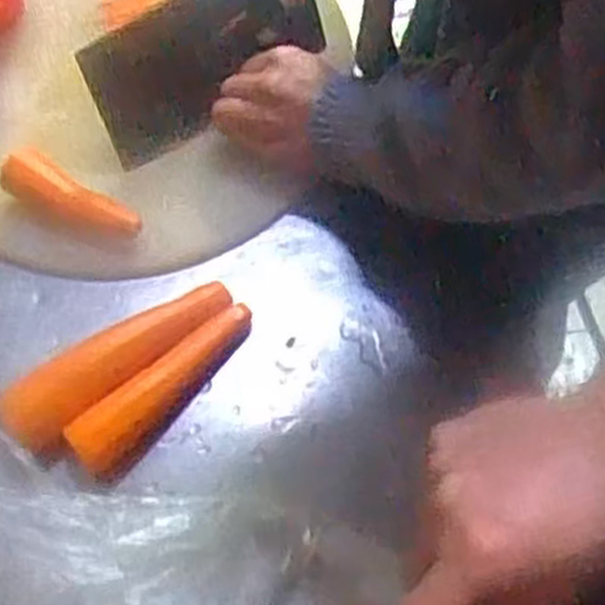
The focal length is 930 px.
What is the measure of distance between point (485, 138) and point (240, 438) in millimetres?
241

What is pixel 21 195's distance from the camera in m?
0.68

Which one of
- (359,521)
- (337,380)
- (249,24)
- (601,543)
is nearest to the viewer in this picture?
(601,543)

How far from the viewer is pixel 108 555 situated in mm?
530

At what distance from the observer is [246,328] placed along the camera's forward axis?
2.150 feet

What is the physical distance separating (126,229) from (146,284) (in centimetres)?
4.2

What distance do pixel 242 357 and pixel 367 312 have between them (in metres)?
0.10

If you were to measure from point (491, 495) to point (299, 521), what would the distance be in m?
0.23

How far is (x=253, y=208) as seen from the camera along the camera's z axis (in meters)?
0.69

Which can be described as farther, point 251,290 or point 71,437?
point 251,290

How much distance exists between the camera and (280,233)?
27.24 inches

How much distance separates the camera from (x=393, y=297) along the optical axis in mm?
680

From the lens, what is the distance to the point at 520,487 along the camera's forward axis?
36.2cm

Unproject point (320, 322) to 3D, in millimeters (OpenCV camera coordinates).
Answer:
(12, 15, 665)

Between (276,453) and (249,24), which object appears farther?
(249,24)

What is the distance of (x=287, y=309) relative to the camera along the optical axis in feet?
2.19

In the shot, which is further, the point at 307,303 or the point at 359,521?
the point at 307,303

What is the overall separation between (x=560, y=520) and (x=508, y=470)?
0.086 feet

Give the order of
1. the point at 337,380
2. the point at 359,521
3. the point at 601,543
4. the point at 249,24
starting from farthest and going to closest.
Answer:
the point at 249,24
the point at 337,380
the point at 359,521
the point at 601,543

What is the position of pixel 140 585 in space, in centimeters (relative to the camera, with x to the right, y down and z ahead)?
(-9.9, 17.5, 55.4)

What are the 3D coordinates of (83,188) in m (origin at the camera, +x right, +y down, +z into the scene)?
(-0.162, -0.084, 0.682)

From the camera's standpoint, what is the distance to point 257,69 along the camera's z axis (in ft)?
2.20

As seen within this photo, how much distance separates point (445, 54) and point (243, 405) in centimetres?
25.6
